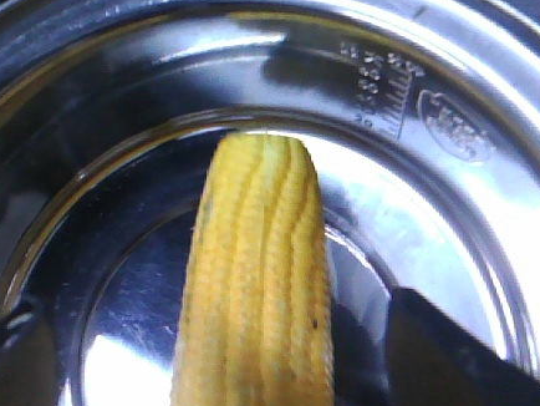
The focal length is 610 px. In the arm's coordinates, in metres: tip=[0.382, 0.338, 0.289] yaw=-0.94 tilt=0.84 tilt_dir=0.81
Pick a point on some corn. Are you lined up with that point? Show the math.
Corn: pixel (254, 320)
Going straight down, the gripper lands at: (258, 376)
Error right in the picture ≈ 0.000 m
Error up in the picture ≈ 0.015 m
Picture right, in the arm's axes = (cos(yaw), sin(yaw)) = (cos(-0.94), sin(-0.94)) = (0.590, -0.808)
Picture up, in the arm's axes = (-sin(yaw), cos(yaw)) = (0.808, 0.590)
Move = error right × picture right + error up × picture up = 0.000 × (0.590, -0.808) + 0.015 × (0.808, 0.590) = (0.012, 0.009) m
Goal = tip + move = (0.382, 0.338) + (0.012, 0.009) = (0.394, 0.347) m
Length of the move = √(0.012² + 0.009²) = 0.015 m
Lined up (within 0.02 m)? 0.015 < 0.02, so yes
